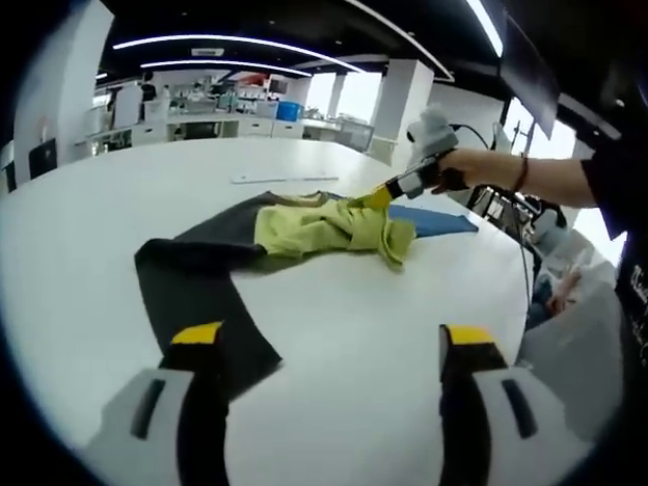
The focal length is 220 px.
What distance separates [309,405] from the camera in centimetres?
13.4

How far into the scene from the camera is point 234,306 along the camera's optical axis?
197 millimetres

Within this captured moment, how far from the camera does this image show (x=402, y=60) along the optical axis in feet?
10.25

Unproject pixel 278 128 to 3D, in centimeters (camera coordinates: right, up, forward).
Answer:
(-52.6, 130.4, 221.7)

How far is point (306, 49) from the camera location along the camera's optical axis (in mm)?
3821

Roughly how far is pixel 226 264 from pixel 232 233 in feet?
0.25

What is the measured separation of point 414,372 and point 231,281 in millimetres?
210

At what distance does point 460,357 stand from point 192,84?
692.1 centimetres

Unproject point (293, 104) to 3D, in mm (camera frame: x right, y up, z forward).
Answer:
(-399, 1733, 2331)

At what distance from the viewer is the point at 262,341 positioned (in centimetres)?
17.4

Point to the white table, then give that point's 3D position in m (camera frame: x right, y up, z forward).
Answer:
(363, 324), at (0.041, -0.084, 0.212)

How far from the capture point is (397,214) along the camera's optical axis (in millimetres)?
468

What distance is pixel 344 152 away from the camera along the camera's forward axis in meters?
1.01

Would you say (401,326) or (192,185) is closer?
(401,326)

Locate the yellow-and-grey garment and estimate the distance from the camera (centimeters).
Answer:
[291,236], 27.8 centimeters

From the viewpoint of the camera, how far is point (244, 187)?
437 millimetres

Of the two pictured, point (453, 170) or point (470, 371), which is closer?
point (470, 371)

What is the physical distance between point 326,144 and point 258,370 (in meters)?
1.14

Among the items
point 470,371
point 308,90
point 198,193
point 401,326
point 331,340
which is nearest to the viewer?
point 470,371
